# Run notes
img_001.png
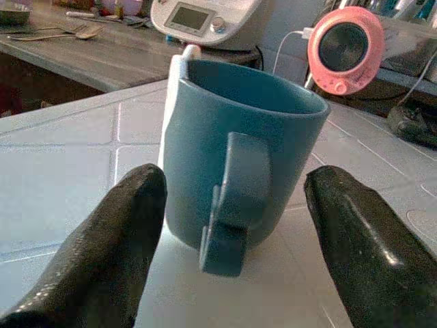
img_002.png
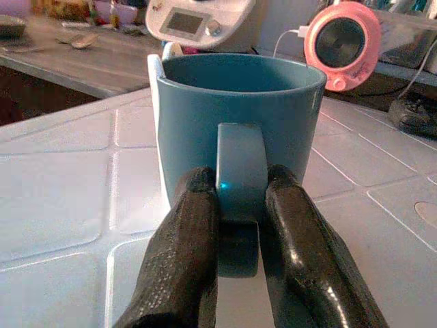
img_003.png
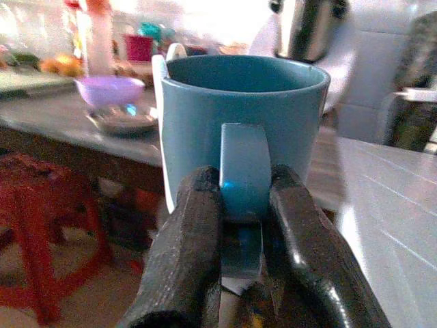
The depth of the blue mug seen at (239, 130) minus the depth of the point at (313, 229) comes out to 2.6 cm.
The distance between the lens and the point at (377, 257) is 26.1 cm.
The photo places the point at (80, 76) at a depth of 80.9 cm.
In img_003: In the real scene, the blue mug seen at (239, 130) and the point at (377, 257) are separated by 24.7 cm, point to point.
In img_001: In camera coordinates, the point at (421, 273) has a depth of 5.4 cm.
